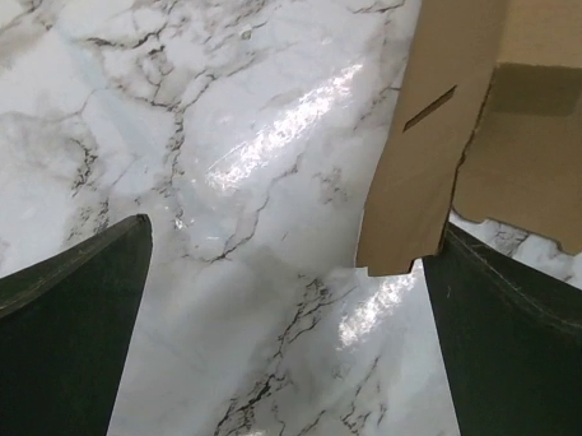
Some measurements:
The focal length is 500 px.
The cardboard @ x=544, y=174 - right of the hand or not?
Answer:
yes
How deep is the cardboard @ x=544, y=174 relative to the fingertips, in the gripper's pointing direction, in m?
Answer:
About 0.060m, forward only.
